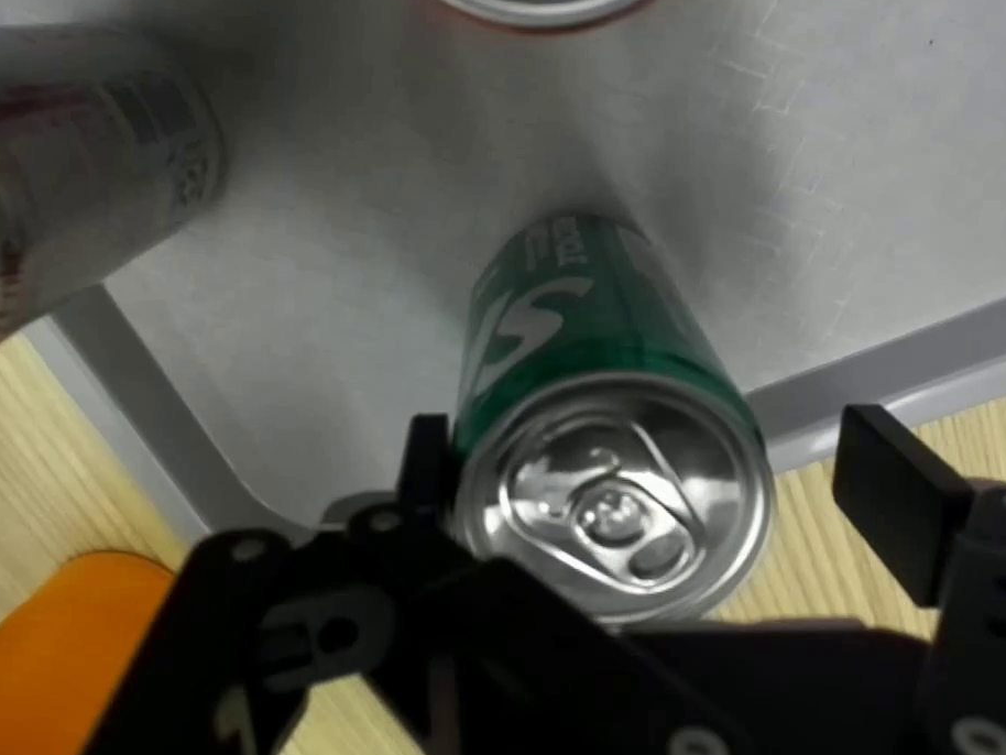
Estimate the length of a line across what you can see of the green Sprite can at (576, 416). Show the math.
Actual size ≈ 5.4 cm
Opposite edges: (459, 402), (761, 440)
Apparent size = √((761 - 459)² + (440 - 402)²) = 304 px
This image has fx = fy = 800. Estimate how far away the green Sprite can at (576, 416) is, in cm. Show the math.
Distance from the camera = focal length × actual size / apparent size = 800 × 5.4 / 304 = 14.2 cm
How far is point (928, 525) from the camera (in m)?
0.128
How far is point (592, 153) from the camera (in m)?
0.214
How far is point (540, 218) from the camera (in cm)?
22.1
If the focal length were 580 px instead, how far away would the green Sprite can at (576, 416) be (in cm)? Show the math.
Distance from the camera = focal length × actual size / apparent size = 580 × 5.4 / 304 = 10.3 cm
